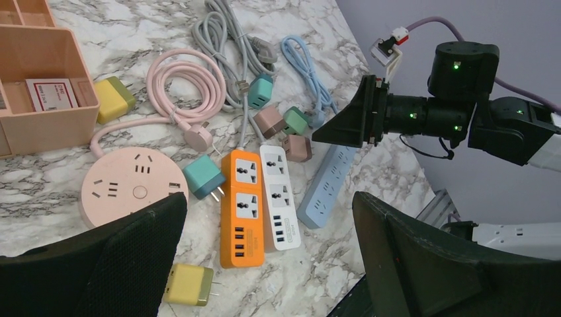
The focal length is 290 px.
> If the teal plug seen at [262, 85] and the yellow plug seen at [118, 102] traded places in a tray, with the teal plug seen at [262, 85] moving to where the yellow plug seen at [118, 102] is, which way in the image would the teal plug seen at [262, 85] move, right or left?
Left
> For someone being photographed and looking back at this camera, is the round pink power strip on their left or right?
Right
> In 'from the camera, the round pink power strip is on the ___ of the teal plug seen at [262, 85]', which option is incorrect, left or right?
Right
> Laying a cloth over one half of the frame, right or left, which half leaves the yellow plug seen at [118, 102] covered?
Left
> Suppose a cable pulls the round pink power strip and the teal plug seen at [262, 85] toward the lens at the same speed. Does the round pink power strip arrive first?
Yes
